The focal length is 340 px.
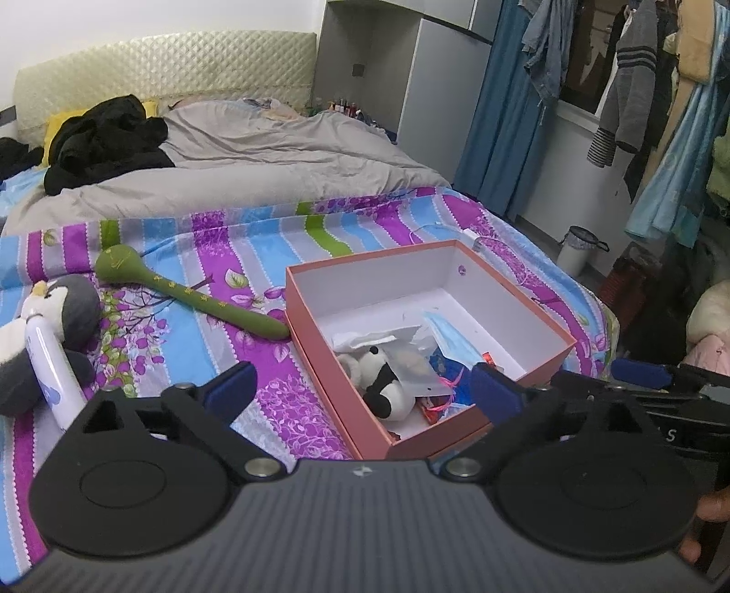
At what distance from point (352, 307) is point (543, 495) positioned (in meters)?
0.58

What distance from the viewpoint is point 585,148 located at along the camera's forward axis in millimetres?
1826

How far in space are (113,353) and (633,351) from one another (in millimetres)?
2112

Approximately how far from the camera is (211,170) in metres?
0.80

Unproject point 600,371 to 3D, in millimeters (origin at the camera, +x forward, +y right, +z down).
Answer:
(617, 530, 190)

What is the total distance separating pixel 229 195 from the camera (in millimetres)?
750

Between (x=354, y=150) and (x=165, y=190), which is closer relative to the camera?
(x=165, y=190)

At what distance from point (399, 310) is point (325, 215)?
0.33m

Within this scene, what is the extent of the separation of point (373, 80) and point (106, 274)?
2.14m

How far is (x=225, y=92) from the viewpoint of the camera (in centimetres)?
163.3

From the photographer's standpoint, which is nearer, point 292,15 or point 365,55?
point 292,15

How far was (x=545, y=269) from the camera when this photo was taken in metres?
0.78

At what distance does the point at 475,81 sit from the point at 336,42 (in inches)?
40.81

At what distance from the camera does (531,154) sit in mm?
2112

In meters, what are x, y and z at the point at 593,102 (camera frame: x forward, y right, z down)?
(1.623, 1.503, -1.212)

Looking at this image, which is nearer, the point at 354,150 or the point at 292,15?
the point at 354,150

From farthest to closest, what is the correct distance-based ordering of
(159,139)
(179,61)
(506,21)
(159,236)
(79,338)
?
(506,21) → (179,61) → (159,139) → (159,236) → (79,338)

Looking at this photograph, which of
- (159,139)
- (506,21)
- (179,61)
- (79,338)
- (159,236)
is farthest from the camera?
(506,21)

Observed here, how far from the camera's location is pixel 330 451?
1.285 feet

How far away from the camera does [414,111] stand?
6.524 ft

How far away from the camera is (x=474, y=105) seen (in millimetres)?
2247

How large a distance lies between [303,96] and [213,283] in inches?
70.83

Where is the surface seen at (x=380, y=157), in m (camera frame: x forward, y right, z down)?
(1.155, 0.056, -0.463)
